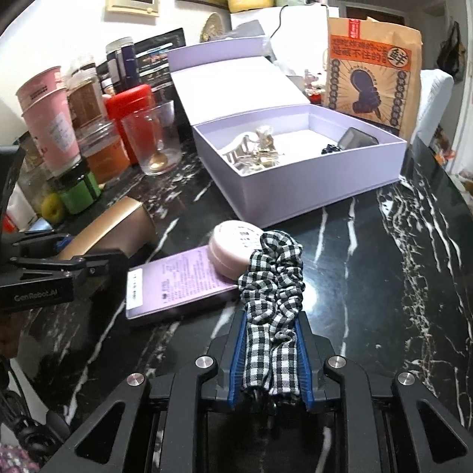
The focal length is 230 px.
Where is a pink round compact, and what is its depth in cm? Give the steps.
Position in the image: (234, 250)
Edges: (216, 271), (247, 222)
Apparent span = sqrt((247 - 216)^2 + (271 - 222)^2) = 58 px
Physical span: about 4.1 cm
Depth = focal length * physical span / apparent span = 230 * 4.1 / 58 = 16.3 cm
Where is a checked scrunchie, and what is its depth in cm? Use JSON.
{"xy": [273, 278], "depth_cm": 12.2}
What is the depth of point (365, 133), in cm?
26.3
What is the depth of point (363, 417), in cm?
5.0
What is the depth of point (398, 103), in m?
0.253
